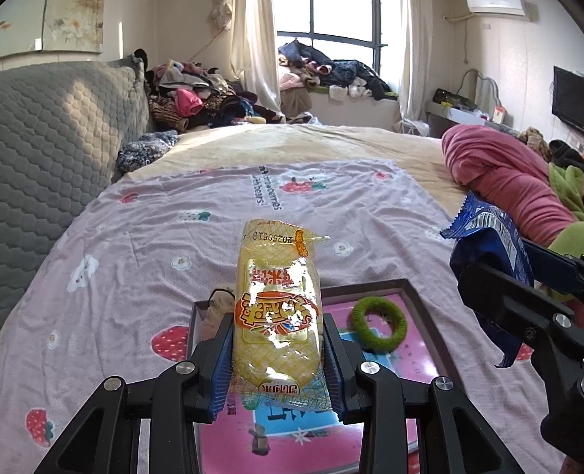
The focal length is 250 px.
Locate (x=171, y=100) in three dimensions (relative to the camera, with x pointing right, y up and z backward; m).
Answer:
(-0.744, 0.890, -1.293)

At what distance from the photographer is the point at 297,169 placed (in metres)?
0.72

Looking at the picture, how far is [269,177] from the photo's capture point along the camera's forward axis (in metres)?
0.67

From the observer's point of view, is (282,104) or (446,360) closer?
(446,360)

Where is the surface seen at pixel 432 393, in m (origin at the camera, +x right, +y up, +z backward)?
(0.047, -0.049, -0.060)

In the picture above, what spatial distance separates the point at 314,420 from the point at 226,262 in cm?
26.6

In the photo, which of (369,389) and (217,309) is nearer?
(369,389)

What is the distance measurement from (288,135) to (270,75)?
1.30 m

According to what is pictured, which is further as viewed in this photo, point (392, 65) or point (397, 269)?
point (392, 65)

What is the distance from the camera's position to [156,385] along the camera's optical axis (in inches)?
2.43

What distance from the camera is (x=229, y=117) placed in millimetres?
1518

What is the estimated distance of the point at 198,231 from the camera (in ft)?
1.50

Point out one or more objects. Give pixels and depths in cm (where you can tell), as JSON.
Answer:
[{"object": "lilac strawberry-print sheet", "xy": [141, 261], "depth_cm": 38.7}, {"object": "grey quilted headboard", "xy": [20, 159]}, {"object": "dark tray", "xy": [426, 313], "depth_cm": 29.2}, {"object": "yellow snack packet", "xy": [278, 313], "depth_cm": 10.3}, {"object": "green ring", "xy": [379, 329]}, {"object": "blue packet", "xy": [487, 241], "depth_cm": 7.4}]

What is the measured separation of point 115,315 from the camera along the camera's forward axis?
0.29 metres

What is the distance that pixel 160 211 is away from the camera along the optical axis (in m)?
0.52

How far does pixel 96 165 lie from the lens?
2.275ft

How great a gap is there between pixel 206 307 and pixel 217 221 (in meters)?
0.22

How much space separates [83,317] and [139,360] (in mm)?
142
